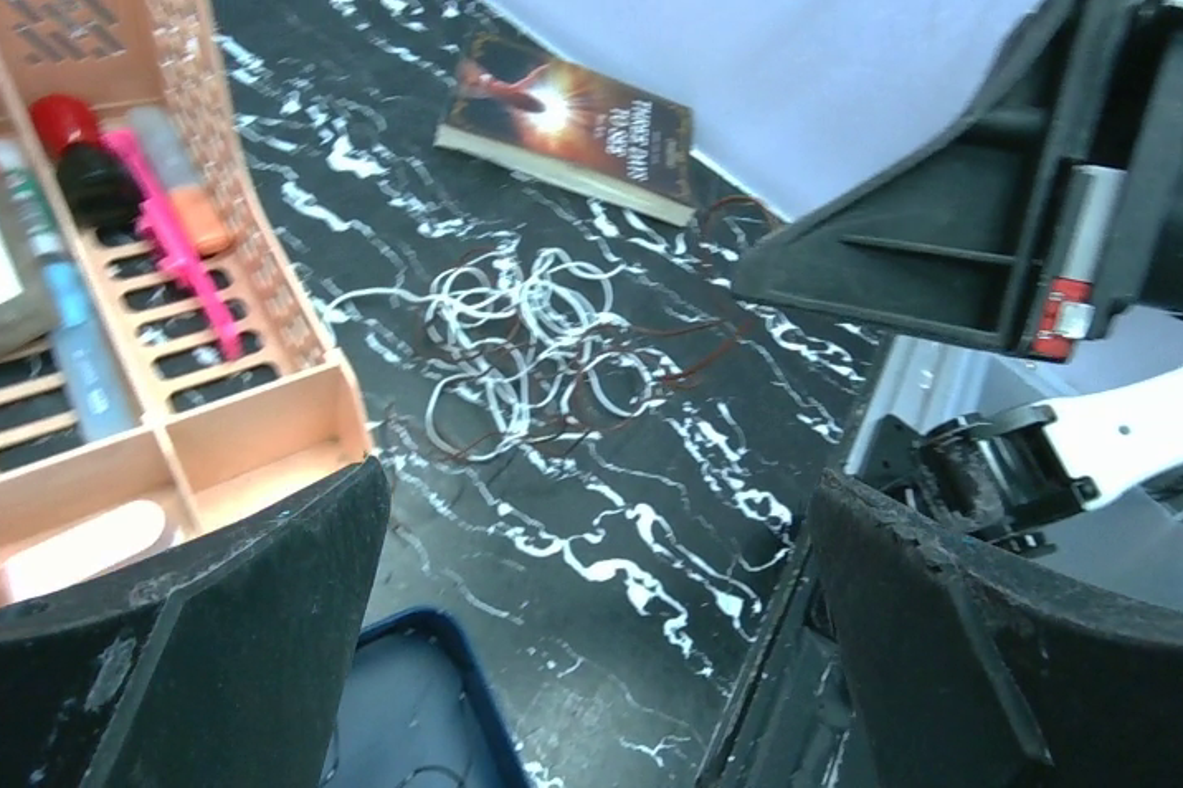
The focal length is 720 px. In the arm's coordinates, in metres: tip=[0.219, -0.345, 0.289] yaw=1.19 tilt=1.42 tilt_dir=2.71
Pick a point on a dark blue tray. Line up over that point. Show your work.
Dark blue tray: pixel (418, 737)
Spot straight below the gripper: (412, 682)
Error right in the picture ≈ 0.006 m
Error up in the picture ≈ -0.026 m
Picture right, in the arm's axes = (cos(yaw), sin(yaw)) = (cos(1.19), sin(1.19)) = (0.372, 0.928)
Picture up, in the arm's axes = (-sin(yaw), cos(yaw)) = (-0.928, 0.372)
Move = error right × picture right + error up × picture up = 0.006 × (0.372, 0.928) + (-0.026) × (-0.928, 0.372) = (0.026, -0.004) m
Target = tip + move = (0.219, -0.345) + (0.026, -0.004) = (0.245, -0.349) m
Distance to move = √(0.026² + (-0.004)²) = 0.026 m
Already lined up (within 0.02 m)? 0.026 ≥ 0.02, so no
